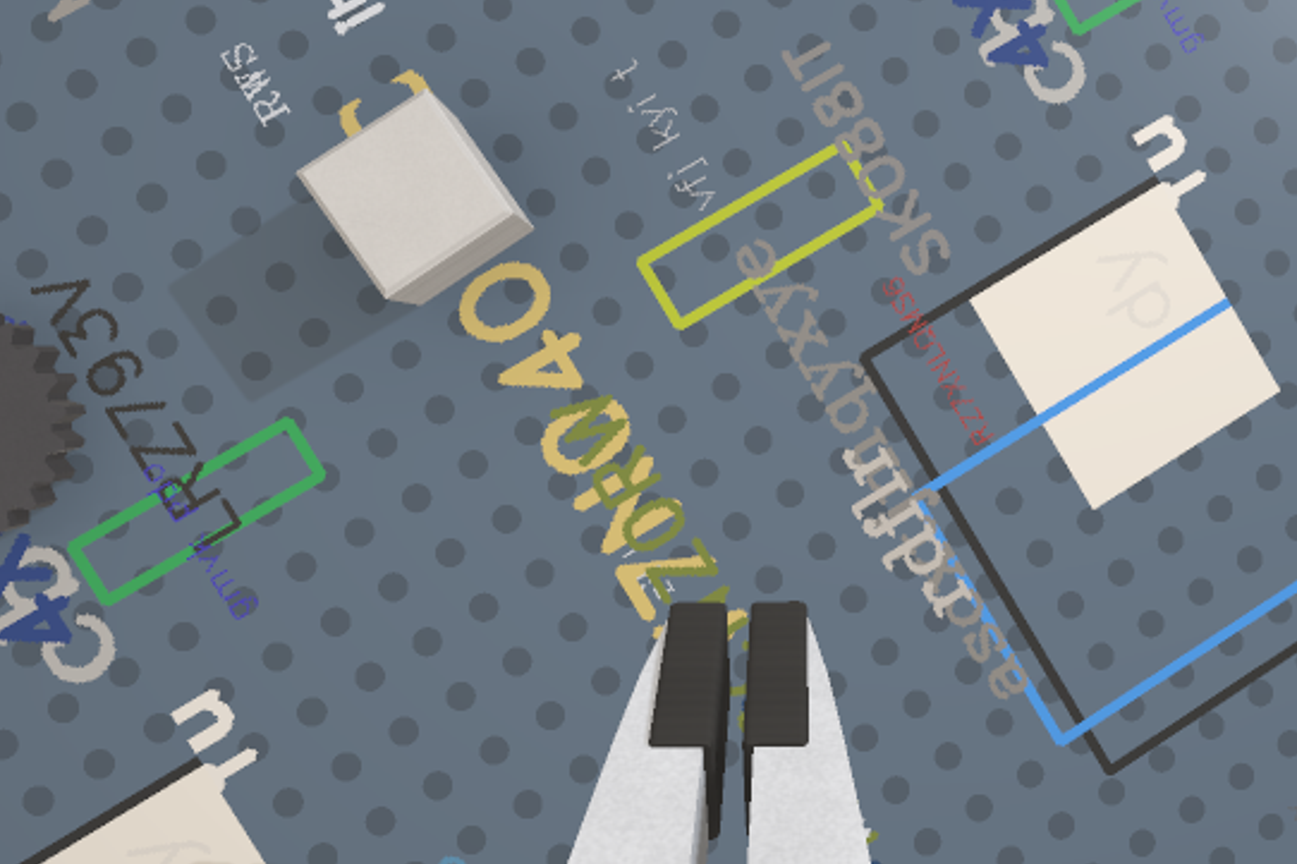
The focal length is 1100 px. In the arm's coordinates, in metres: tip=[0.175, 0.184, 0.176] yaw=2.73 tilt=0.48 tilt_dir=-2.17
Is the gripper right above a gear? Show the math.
Gear: at (3, 424)
Going straight down, the gripper lands at: (727, 554)
Offset right in the picture: about -0.144 m
Offset up in the picture: about 0.031 m
Picture right, in the arm's axes = (cos(yaw), sin(yaw)) = (cos(2.73), sin(2.73)) = (-0.916, 0.400)
Picture up, in the arm's axes = (-sin(yaw), cos(yaw)) = (-0.400, -0.916)
Move = offset right * picture right + offset up * picture up = -0.144 * (-0.916, 0.400) + 0.031 * (-0.400, -0.916) = (0.120, -0.086) m
New position = tip + move = (0.175, 0.184) + (0.120, -0.086) = (0.295, 0.098) m
Distance to move = sqrt(0.120^2 + (-0.086)^2) = 0.148 m
Lined up (within 0.02 m)? 0.148 >= 0.02, so no
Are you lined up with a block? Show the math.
Block: at (415, 199)
Going straight down, the gripper lands at: (727, 554)
Offset right in the picture: about -0.059 m
Offset up in the picture: about 0.072 m
Picture right, in the arm's axes = (cos(yaw), sin(yaw)) = (cos(2.73), sin(2.73)) = (-0.916, 0.400)
Picture up, in the arm's axes = (-sin(yaw), cos(yaw)) = (-0.400, -0.916)
Move = offset right * picture right + offset up * picture up = -0.059 * (-0.916, 0.400) + 0.072 * (-0.400, -0.916) = (0.025, -0.090) m
New position = tip + move = (0.175, 0.184) + (0.025, -0.090) = (0.200, 0.094) m
Distance to move = sqrt(0.025^2 + (-0.090)^2) = 0.093 m
Lined up (within 0.02 m)? 0.093 >= 0.02, so no
